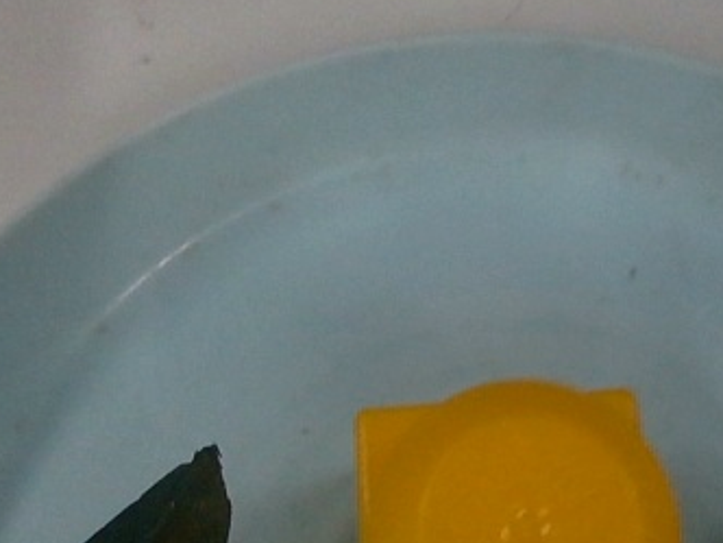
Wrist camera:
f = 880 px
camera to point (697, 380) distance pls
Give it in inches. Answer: Approx. 5.1 inches.
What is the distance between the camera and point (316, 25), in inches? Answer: Approx. 6.5 inches.
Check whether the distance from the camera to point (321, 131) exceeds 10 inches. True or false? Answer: False.
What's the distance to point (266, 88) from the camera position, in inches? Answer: Approx. 5.4 inches.
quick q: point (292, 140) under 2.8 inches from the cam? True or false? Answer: False.
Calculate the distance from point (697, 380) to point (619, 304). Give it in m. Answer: Approx. 0.017 meters.
